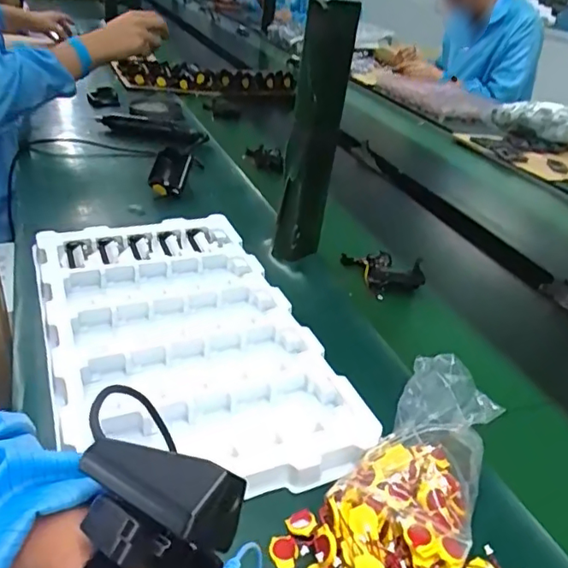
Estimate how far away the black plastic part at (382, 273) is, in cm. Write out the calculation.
Opposite edges: (341, 264), (421, 259)
Actual span ≈ 10.3 cm
Span in the image = √((421 - 341)² + (264 - 259)²) = 80 px
Focal length ≈ 540 px
Distance = focal length × actual span / span in the image = 540 × 10.3 / 80 = 69.5 cm
